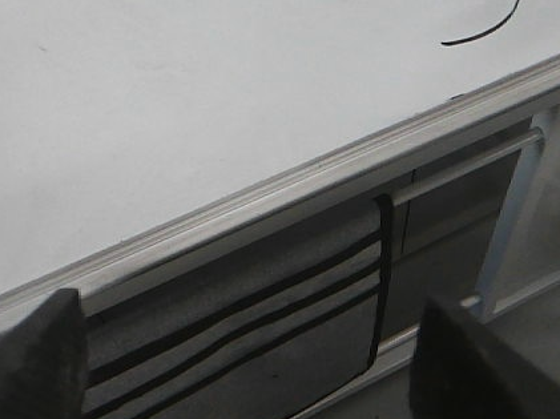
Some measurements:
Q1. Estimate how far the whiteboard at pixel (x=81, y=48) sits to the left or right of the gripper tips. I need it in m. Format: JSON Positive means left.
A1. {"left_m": 0.076}

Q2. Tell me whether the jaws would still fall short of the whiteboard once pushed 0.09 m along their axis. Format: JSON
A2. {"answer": true}

